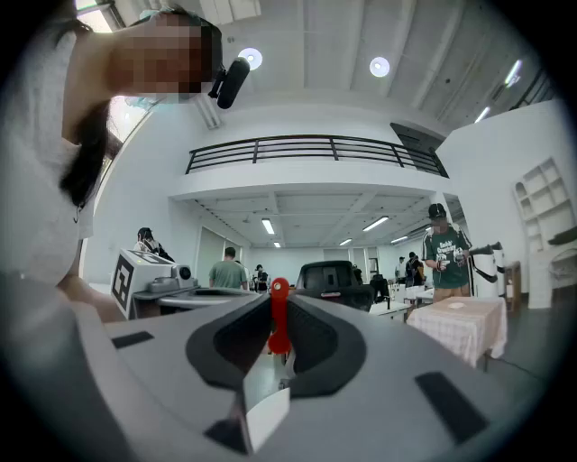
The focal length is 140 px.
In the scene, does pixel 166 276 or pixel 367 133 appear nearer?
pixel 166 276

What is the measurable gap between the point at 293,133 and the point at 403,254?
214.11 inches

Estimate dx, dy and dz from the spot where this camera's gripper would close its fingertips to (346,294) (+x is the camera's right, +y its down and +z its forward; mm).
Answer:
(335, 274, 509)

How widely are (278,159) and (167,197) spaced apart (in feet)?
7.066

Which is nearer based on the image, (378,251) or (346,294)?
(346,294)

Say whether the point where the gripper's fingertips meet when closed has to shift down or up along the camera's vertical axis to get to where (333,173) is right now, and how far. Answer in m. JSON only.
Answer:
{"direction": "up", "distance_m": 0.936}

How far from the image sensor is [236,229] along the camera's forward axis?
4.483 m

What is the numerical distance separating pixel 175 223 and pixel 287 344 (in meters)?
3.023

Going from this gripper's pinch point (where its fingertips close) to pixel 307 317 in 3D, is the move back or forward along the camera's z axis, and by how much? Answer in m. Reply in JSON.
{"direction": "back", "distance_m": 0.027}

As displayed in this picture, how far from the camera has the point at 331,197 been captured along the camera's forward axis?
2.712m

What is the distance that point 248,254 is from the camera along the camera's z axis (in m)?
4.637

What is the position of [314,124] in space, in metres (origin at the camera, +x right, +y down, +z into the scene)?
(0.716, -2.331, 2.542)

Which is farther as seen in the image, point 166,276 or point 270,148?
point 270,148

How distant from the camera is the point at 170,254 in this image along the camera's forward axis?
7.084ft

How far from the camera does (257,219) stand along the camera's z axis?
3.700 m

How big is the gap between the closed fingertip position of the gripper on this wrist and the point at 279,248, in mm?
4562

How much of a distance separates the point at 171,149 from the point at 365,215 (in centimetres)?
476.3

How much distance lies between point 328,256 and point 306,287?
4.068 meters

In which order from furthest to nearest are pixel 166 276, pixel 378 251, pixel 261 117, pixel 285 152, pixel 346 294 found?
pixel 378 251
pixel 261 117
pixel 285 152
pixel 346 294
pixel 166 276

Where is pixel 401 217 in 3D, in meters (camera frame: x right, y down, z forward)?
(3.697, -0.405, 3.406)

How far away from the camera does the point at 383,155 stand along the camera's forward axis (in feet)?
7.506

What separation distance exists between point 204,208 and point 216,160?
125.5cm

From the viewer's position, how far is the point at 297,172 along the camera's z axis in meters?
2.005

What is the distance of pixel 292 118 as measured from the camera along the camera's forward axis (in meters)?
2.633

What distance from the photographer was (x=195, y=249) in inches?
114.54

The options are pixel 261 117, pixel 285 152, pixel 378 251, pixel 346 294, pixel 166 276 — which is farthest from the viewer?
pixel 378 251

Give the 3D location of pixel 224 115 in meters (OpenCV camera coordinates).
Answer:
(-1.567, -3.124, 2.883)
